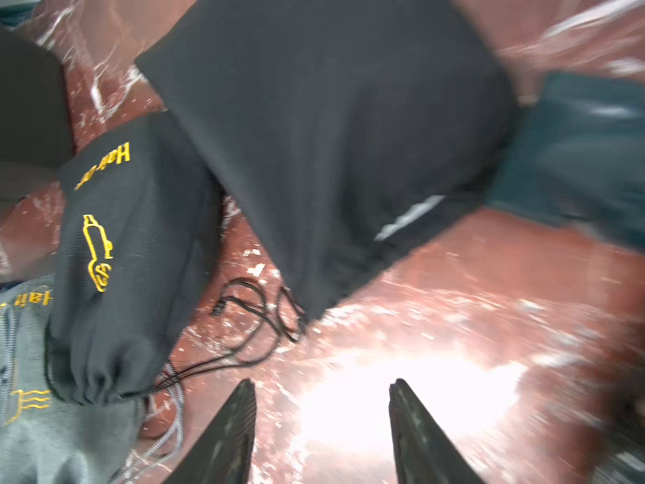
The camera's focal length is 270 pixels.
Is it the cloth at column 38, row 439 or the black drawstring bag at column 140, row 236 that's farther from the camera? My answer is the cloth.
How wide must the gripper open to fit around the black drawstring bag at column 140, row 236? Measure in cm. Looks like 13.0 cm.
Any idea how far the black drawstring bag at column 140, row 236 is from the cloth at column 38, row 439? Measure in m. Straight line: 0.185 m.
